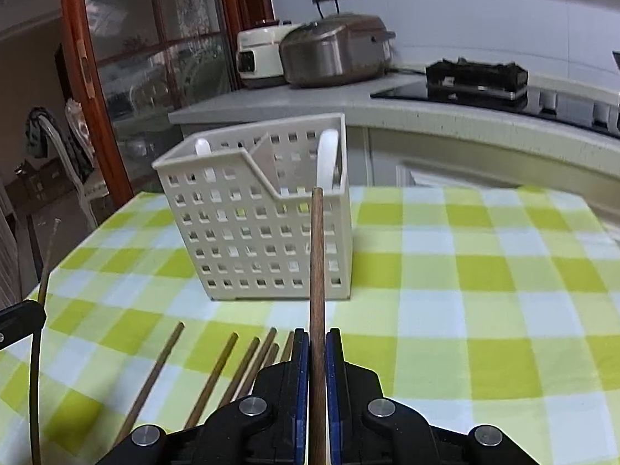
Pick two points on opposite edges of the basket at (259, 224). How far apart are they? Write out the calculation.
Actual size ≈ 16.6 cm
Edges: (247, 124), (258, 299)
Size in the image = √((258 − 247)² + (299 − 124)²) = 175 px
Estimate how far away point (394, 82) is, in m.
0.808
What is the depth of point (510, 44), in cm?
75.9
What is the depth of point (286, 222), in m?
0.264
